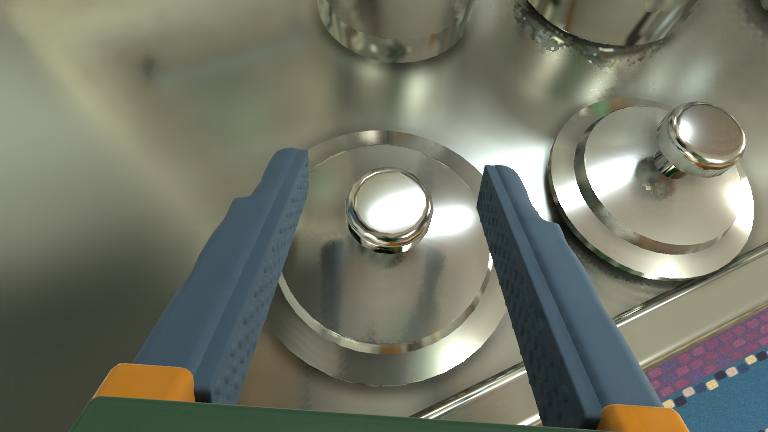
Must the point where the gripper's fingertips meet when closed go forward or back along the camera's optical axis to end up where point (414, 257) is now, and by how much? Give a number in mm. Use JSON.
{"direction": "forward", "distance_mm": 23}

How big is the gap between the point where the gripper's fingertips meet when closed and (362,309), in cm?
5.3

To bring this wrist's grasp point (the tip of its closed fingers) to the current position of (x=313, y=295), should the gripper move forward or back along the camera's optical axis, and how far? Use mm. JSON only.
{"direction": "forward", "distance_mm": 20}

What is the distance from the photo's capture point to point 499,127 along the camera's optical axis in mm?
247

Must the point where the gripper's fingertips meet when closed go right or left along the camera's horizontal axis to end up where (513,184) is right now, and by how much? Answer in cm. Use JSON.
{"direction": "right", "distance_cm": 3.6}

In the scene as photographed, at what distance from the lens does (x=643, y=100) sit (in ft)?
0.812

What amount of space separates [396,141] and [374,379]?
10.7 cm

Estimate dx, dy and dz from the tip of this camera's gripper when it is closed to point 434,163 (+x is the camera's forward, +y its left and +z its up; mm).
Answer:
(48, -19, 11)

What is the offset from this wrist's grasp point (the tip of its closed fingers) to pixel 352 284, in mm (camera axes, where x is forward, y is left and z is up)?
(20, 16, -39)

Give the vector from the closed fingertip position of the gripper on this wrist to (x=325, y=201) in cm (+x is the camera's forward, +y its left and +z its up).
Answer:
(3.4, 2.8, -0.7)

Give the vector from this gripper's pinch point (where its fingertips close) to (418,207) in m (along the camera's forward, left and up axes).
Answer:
(0.002, -0.008, -0.010)

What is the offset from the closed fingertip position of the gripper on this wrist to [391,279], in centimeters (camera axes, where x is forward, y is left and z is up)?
(2.0, 0.1, -3.7)

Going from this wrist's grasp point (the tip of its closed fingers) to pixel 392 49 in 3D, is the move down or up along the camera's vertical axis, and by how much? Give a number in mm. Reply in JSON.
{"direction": "up", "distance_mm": 71}

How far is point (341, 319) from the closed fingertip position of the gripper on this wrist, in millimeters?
58

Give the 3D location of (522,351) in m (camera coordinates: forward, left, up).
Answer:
(0.108, -0.031, -0.030)

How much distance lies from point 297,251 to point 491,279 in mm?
81

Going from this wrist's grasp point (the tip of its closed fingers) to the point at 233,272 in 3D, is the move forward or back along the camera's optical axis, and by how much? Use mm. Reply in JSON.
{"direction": "back", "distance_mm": 67}

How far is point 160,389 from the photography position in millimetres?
71

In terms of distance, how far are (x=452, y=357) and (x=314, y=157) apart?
4.18 inches

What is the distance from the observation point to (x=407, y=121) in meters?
0.246
